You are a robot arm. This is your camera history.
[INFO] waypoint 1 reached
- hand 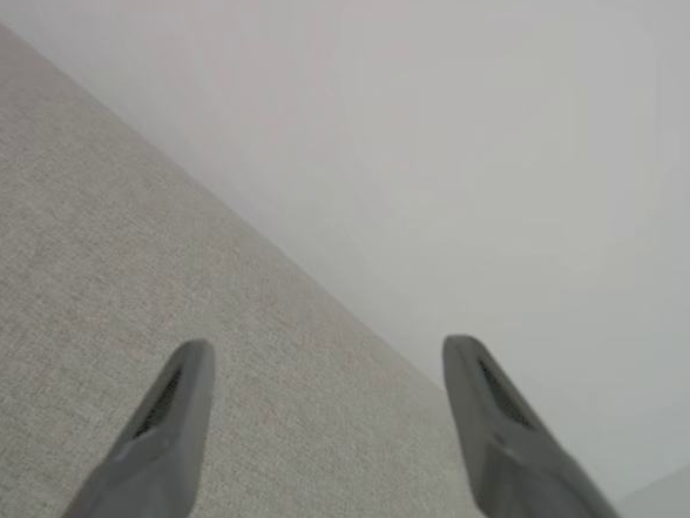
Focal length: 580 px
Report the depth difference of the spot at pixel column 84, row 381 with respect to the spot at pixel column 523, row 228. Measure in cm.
-38.3 cm

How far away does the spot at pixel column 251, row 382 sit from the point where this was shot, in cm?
30.4 cm

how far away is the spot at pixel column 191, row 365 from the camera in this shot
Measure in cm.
9.2 cm

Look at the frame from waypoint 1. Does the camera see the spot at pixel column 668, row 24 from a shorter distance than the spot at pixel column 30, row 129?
Nope

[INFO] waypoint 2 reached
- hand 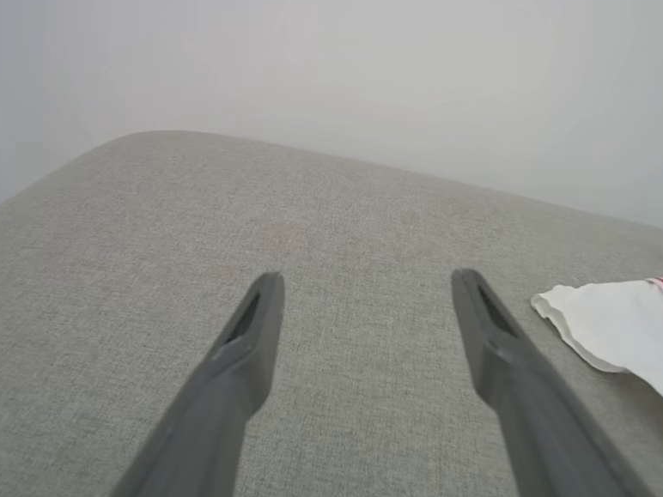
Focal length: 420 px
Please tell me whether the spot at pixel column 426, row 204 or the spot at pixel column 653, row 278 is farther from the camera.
The spot at pixel column 426, row 204

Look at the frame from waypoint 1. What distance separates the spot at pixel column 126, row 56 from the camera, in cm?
54.3 cm

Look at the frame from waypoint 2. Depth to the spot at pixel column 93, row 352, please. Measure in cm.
23.2 cm

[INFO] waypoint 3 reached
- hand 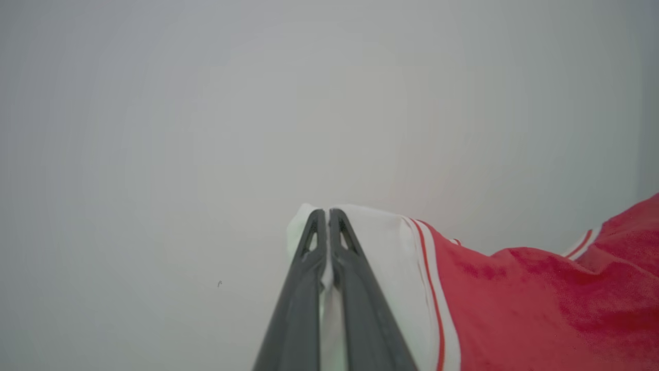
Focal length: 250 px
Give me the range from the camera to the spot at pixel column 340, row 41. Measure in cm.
32.4 cm

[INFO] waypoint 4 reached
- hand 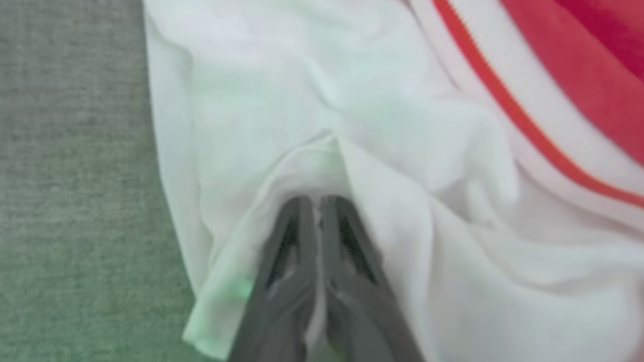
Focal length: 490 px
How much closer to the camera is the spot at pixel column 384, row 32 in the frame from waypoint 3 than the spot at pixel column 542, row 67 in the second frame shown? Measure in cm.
17.8 cm

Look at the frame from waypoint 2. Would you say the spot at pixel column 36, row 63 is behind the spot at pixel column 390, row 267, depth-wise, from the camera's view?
Yep

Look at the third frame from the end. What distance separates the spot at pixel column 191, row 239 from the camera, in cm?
30.4 cm

